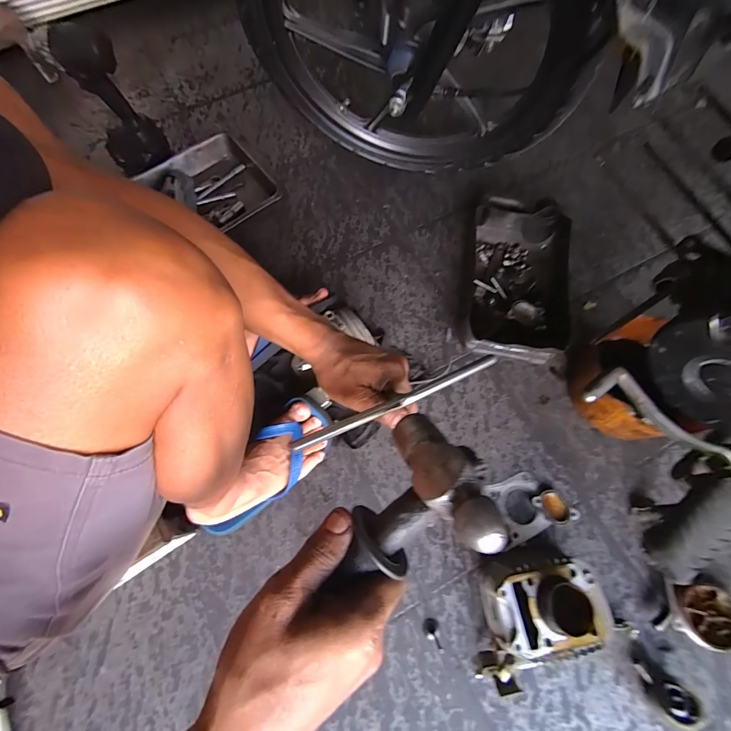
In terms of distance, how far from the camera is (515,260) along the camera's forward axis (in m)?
0.697

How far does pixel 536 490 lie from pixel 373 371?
1.343ft

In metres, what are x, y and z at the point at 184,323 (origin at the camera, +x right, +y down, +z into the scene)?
(-0.104, -0.024, 0.200)

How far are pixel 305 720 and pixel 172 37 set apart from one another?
1.459 m

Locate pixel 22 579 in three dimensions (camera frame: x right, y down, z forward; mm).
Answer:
(-247, 154, 251)

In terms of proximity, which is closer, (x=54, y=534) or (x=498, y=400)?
(x=54, y=534)

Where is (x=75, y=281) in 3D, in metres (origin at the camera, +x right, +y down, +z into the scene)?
(-0.137, -0.040, 0.165)

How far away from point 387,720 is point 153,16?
5.559 ft

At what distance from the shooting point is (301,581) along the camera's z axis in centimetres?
20.0

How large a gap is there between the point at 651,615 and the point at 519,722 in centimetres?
23.9

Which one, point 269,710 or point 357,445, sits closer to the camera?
point 269,710

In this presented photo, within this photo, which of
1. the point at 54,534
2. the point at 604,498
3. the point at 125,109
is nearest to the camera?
the point at 54,534

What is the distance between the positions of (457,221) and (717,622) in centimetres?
77.3

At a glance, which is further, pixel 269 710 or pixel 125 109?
pixel 125 109

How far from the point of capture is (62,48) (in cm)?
61.2

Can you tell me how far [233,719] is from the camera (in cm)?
16.9

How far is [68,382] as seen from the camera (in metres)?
0.180

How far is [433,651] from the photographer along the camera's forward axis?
495mm

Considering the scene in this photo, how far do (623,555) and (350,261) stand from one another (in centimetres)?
68.3

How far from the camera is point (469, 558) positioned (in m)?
0.534

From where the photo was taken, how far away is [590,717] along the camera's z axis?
1.525 feet

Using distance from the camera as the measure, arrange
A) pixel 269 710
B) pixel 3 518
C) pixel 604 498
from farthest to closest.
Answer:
pixel 604 498, pixel 3 518, pixel 269 710

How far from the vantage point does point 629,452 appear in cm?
58.3
